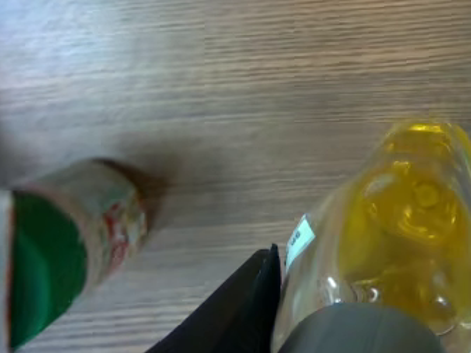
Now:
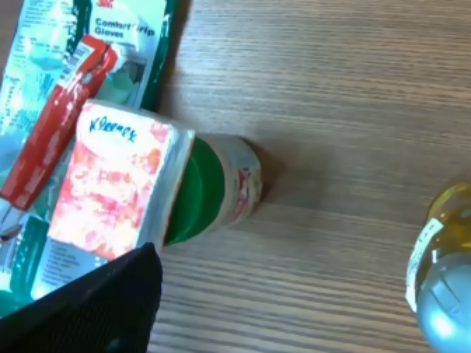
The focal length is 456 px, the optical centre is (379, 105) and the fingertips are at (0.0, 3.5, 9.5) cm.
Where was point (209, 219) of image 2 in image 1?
[72, 294]
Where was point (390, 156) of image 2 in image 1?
[294, 146]
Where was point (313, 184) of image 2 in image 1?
[208, 197]
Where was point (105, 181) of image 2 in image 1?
out of view
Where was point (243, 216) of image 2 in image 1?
[128, 258]
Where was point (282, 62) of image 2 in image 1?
[132, 54]
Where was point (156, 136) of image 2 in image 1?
out of view
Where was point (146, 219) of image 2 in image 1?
out of view
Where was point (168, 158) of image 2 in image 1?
out of view
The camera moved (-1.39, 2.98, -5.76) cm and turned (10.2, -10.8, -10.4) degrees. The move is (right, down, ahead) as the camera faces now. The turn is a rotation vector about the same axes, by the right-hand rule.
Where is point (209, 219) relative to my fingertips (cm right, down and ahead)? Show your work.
Match in image 1: (72, 294)
Lens distortion: small
Corrected for the turn = (72, 294) rotated by (-10.2, 10.8, 10.4) degrees = (132, 318)
Disparity in y = 318 - 219 = 99 px
Pixels from centre = 318 - 105 = 213 px
Depth = (focal length * move down - pixels from centre * move ahead) / disparity = (456 * 2.98 - 213 * (-5.76)) / 99 = (1358.88 - (-1226.88)) / 99 = 2585.76 / 99 = 26.1 cm
Right of the camera = (x - centre x) * depth / focal length = (209 - 379) * 26.1 / 456 = -9.7 cm
Down from the camera = (y - centre y) * depth / focal length = (219 - 105) * 26.1 / 456 = 6.5 cm
From the fingertips = (right, down, depth) - fingertips = (-9.7, 6.5, 26.1) - (0.0, 3.5, 9.5) = (-9.7, 3.0, 16.6) cm
Would the fingertips close on that exact spot? no
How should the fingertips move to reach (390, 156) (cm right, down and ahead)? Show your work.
Match in image 1: (294, 146)
Lens distortion: small
Corrected for the turn = (294, 146) rotated by (-10.2, 10.8, 10.4) degrees = (366, 220)
Disparity in y = 220 - 156 = 64 px
Pixels from centre = 220 - 105 = 115 px
Depth = (focal length * move down - pixels from centre * move ahead) / disparity = (456 * 2.98 - 115 * (-5.76)) / 64 = (1358.88 - (-662.4)) / 64 = 2021.28 / 64 = 31.6 cm
Right of the camera = (x - centre x) * depth / focal length = (390 - 379) * 31.6 / 456 = 0.8 cm
Down from the camera = (y - centre y) * depth / focal length = (156 - 105) * 31.6 / 456 = 3.5 cm
From the fingertips = (right, down, depth) - fingertips = (0.8, 3.5, 31.6) - (0.0, 3.5, 9.5) = (0.8, 0.0, 22.1) cm
Would the fingertips close on that exact spot? no
